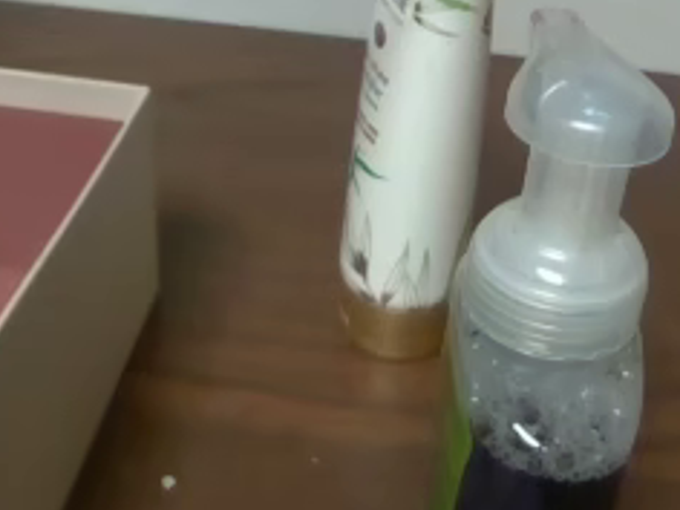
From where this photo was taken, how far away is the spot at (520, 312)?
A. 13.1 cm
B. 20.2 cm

B

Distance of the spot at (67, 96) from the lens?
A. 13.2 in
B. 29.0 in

A

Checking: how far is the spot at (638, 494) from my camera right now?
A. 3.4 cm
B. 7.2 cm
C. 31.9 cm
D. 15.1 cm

C

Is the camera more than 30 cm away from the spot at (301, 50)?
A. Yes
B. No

A

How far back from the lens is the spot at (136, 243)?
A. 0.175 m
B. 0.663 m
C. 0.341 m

C

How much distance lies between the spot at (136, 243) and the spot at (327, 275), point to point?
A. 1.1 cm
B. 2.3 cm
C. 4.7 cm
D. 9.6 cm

D

